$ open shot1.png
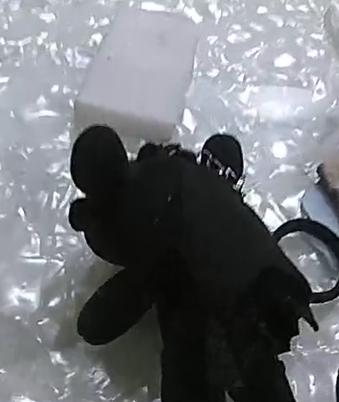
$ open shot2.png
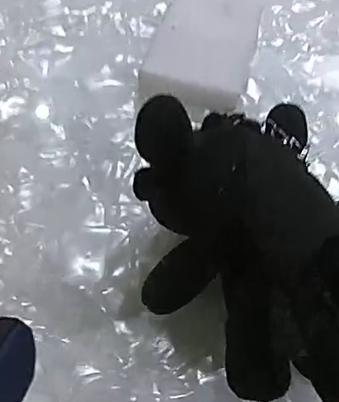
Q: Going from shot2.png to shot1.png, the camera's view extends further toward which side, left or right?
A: right
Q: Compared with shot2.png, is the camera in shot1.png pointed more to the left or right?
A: right
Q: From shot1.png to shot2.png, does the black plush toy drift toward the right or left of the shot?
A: right
